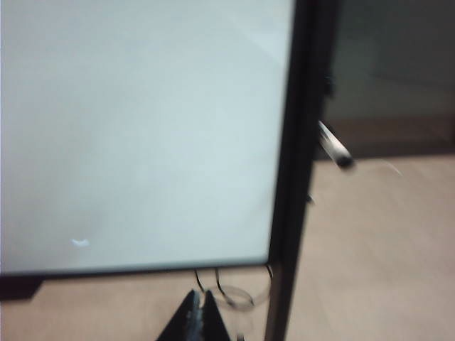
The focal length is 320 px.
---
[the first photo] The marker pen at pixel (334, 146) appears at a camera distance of 0.307 m.
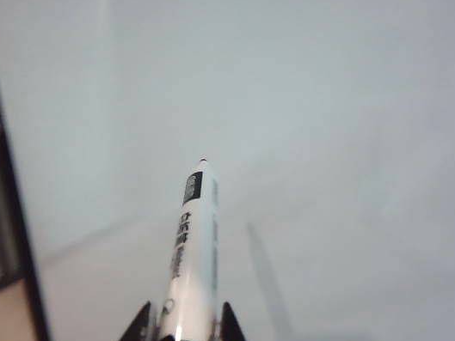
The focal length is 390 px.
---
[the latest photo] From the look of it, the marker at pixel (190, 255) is 0.119 m from the camera.
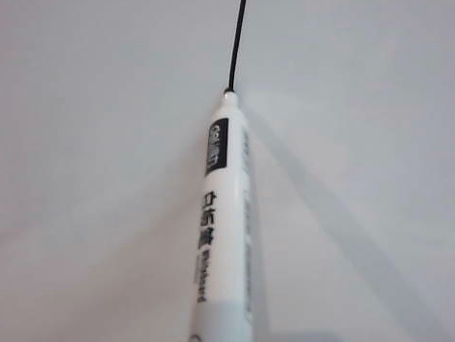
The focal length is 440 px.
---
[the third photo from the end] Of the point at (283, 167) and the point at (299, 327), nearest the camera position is the point at (283, 167).
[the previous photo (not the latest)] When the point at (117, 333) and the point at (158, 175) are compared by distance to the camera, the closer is the point at (158, 175).
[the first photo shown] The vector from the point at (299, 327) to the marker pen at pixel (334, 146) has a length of 0.961 m.
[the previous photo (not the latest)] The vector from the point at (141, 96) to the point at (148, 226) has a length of 0.147 m.
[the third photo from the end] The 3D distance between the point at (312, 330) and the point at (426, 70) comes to 1.506 m.
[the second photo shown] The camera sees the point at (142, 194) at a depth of 0.431 m.
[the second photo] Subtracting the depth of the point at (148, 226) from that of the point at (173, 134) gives -0.069 m.
